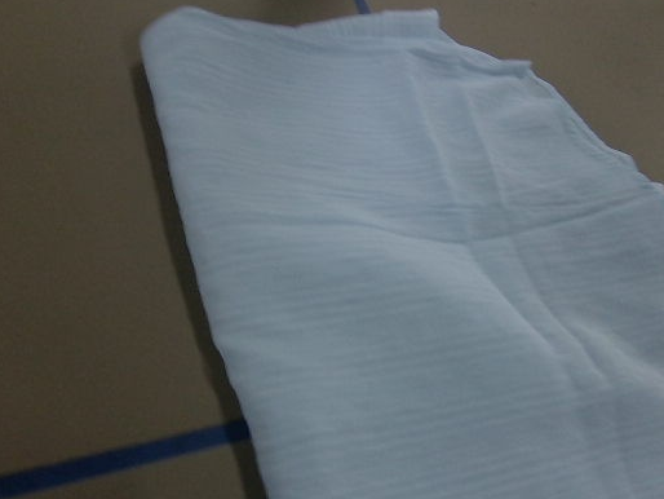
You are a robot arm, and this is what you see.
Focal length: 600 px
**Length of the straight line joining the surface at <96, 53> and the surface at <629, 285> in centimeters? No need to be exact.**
37 centimeters

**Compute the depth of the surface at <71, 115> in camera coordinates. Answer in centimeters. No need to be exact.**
35 centimeters

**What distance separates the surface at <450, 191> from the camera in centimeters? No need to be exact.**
39 centimeters

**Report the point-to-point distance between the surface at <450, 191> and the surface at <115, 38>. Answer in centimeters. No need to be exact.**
24 centimeters

